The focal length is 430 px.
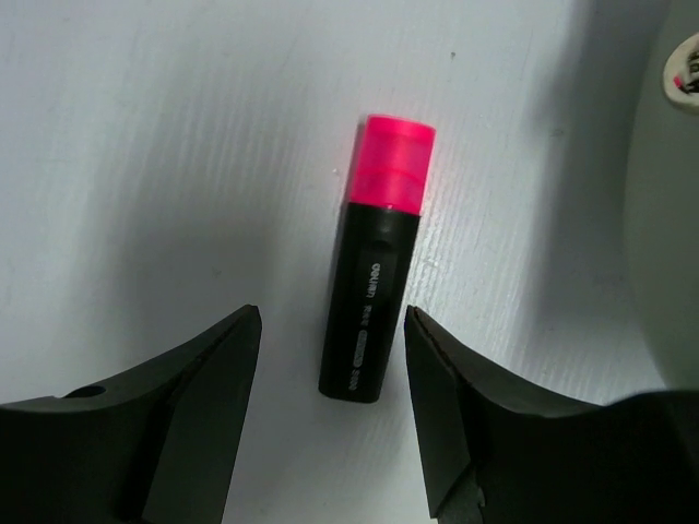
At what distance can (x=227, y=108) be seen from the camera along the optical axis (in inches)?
6.25

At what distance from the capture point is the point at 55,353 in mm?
159

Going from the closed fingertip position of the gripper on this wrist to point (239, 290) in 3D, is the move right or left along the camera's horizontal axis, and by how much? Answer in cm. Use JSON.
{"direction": "left", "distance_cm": 3.6}

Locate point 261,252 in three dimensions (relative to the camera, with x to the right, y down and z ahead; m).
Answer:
(-0.034, -0.006, 0.164)

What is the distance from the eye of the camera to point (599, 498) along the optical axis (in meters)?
0.041

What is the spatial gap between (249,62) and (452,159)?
8.5 cm

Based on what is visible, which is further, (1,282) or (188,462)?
(1,282)

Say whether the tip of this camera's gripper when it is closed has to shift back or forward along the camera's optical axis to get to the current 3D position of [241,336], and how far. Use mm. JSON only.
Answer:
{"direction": "back", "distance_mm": 25}

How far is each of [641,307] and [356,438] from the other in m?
0.112

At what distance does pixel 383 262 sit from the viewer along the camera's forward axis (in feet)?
0.502

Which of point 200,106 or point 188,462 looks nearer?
point 188,462

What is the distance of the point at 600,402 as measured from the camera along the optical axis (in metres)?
0.182

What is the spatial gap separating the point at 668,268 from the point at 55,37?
0.707ft

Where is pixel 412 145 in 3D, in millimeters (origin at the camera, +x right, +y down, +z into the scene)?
(22, -44, 151)

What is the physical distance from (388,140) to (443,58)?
0.045m

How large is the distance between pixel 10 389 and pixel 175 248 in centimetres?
8.1

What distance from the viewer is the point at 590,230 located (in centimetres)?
17.5

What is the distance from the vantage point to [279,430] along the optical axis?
169mm

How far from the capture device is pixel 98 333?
160 mm

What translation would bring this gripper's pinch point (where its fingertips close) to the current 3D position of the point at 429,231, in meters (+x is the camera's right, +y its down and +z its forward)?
(0.038, -0.031, 0.020)

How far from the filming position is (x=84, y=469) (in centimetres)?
5.6

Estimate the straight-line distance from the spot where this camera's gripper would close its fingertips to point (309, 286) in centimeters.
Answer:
2.2

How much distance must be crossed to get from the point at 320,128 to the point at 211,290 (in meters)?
0.075

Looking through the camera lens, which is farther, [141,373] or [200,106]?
[200,106]

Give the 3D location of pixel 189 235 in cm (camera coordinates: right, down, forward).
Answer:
(-6.0, -1.3, 16.1)
